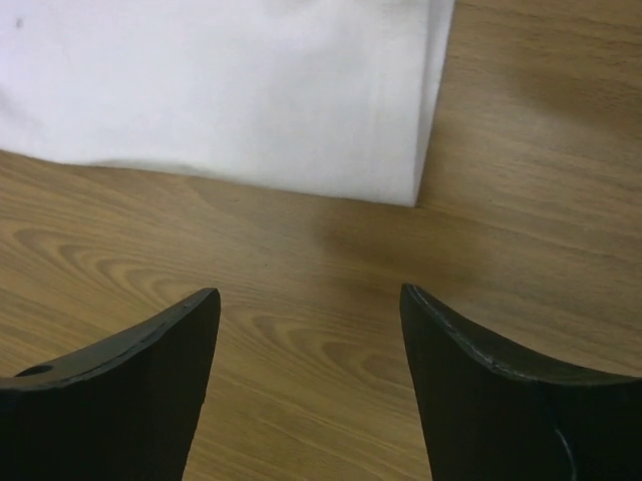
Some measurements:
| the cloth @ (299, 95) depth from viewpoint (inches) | 7.3 |
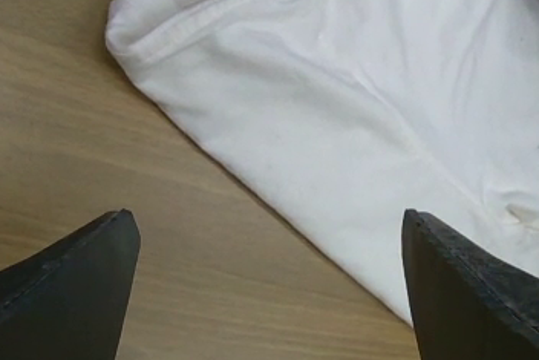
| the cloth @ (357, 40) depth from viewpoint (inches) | 12.5 |
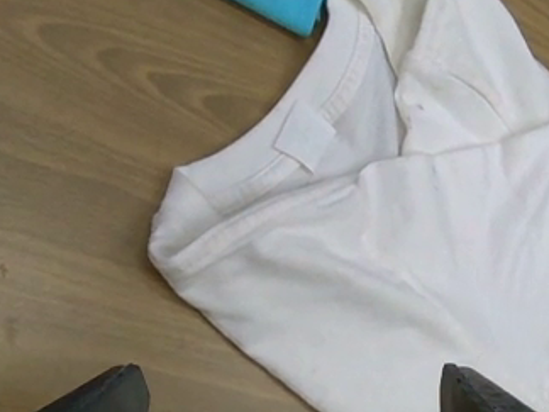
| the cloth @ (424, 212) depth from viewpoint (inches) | 14.1 |
